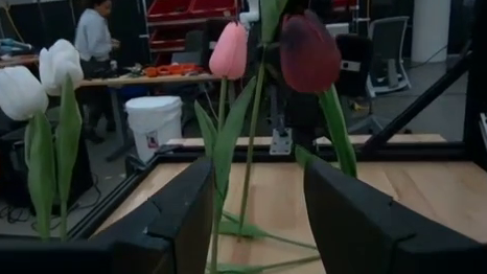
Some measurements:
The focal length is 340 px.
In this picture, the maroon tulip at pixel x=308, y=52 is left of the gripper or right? From what I can see, right.
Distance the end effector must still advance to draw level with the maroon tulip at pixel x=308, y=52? 3.3 in or so.
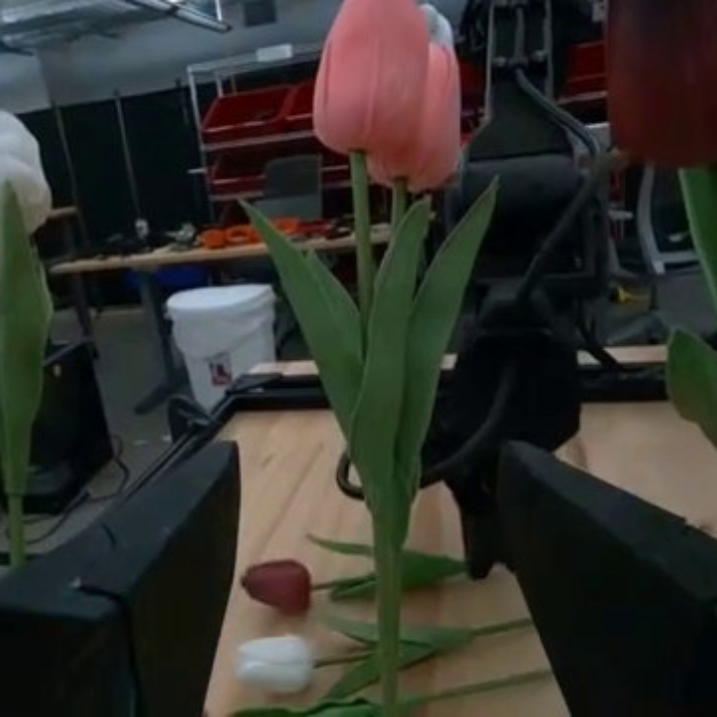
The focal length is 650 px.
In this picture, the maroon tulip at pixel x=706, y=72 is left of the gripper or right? From what I can see, right.
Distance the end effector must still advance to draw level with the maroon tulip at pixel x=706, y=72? 0.8 in or so.
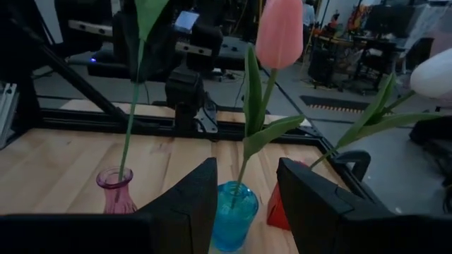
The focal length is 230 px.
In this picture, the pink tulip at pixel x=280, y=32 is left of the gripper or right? From what I can see, right.
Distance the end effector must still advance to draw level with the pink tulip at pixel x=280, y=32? 1.6 in or so.
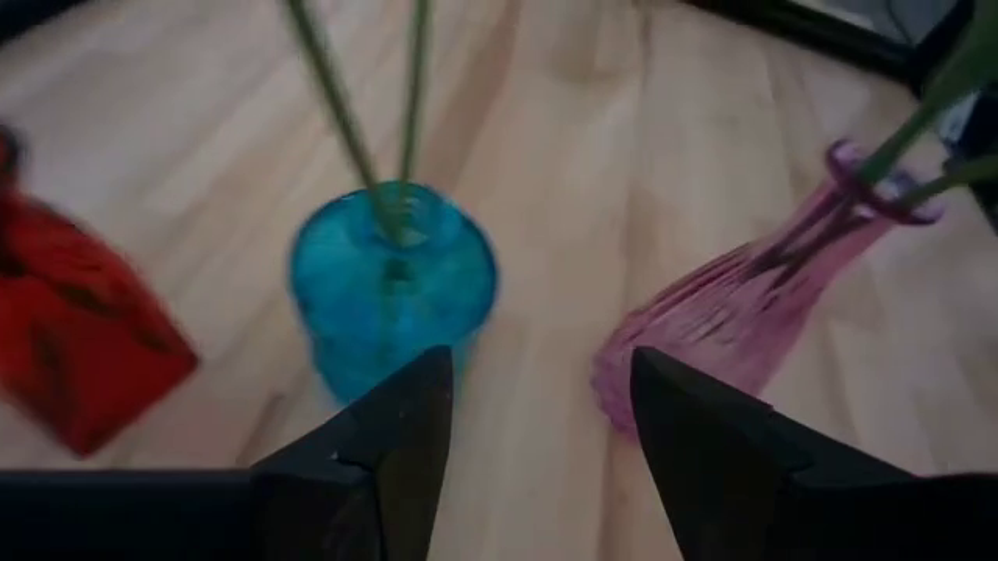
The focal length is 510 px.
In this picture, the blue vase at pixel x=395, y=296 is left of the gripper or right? From what I can see, left.
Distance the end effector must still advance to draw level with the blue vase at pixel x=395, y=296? 2.1 in or so.
